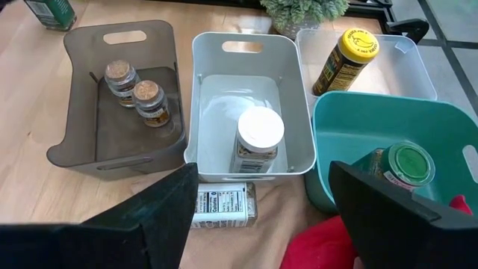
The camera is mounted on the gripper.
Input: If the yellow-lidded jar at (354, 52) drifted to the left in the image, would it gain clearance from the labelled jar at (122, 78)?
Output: no
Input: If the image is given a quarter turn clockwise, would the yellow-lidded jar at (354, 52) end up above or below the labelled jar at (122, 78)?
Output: below
